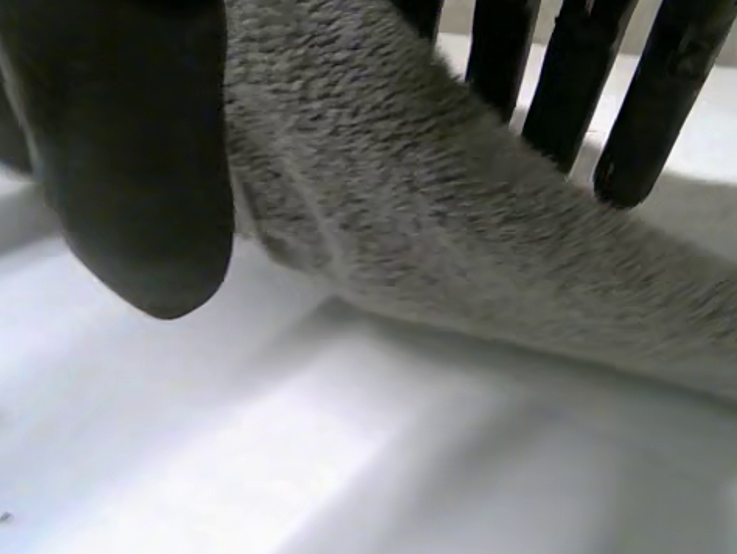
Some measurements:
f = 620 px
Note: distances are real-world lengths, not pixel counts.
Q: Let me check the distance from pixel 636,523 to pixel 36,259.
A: 286 mm
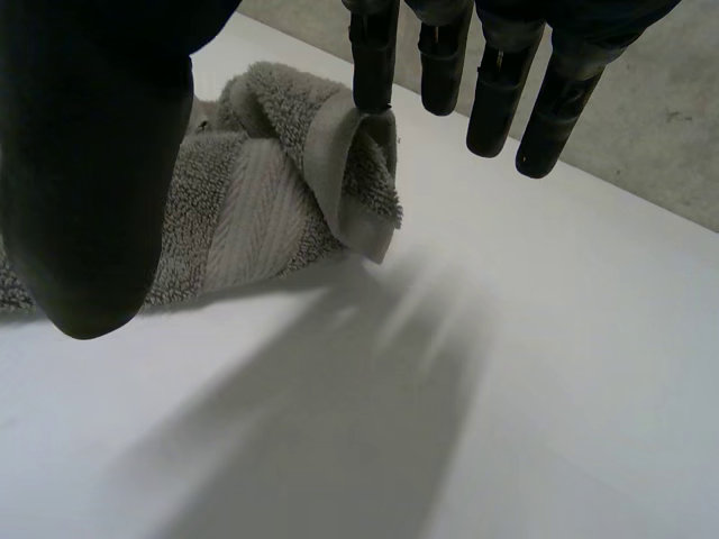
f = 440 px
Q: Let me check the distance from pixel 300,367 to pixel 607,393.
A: 170 mm
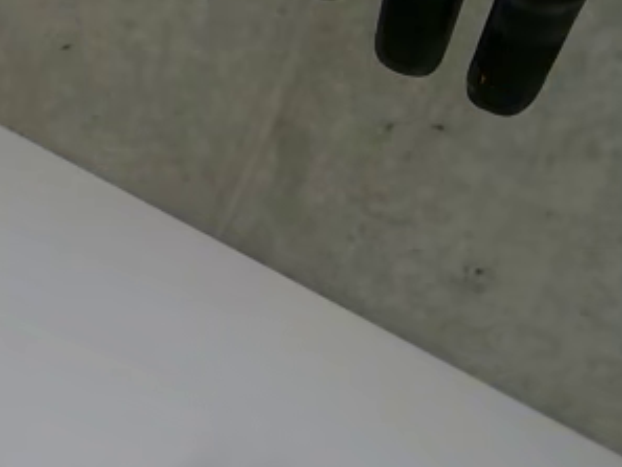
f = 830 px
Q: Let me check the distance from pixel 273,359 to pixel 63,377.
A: 170 mm
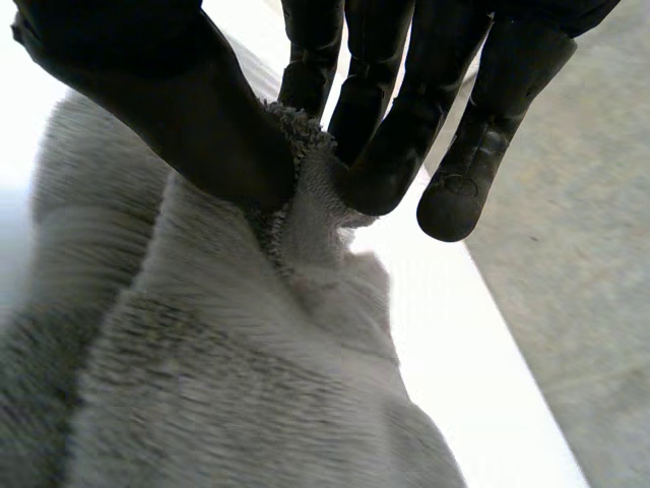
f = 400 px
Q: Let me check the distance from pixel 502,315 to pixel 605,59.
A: 450 mm
